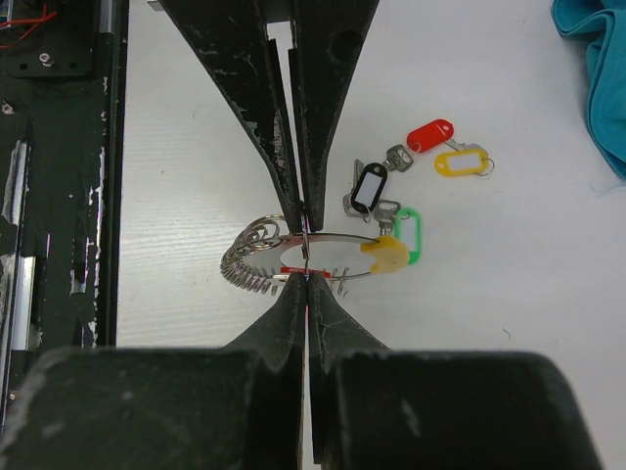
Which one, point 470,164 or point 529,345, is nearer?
point 529,345

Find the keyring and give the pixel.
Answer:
[385, 255]

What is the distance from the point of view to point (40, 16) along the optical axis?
0.333 meters

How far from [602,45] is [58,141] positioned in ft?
1.589

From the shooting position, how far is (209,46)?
0.085 m

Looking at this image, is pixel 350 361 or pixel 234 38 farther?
pixel 234 38

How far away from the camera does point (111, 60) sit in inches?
13.41

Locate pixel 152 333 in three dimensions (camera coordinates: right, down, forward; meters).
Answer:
(-0.121, 0.073, 0.287)

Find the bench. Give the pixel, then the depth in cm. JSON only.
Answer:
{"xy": [197, 146], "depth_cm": 32.7}

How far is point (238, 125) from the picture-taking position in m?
0.335

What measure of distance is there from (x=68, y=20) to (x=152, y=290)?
255mm

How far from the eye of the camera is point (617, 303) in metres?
0.321

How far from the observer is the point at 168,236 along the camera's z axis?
30.6 cm

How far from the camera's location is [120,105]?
1.088ft

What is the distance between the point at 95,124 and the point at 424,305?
0.315m

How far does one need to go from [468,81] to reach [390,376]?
394 millimetres

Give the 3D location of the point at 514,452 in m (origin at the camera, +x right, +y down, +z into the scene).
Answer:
(0.016, 0.017, 0.030)

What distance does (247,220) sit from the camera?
314mm

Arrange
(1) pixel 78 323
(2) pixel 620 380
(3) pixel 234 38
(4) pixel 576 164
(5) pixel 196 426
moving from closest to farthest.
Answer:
(5) pixel 196 426
(3) pixel 234 38
(1) pixel 78 323
(2) pixel 620 380
(4) pixel 576 164
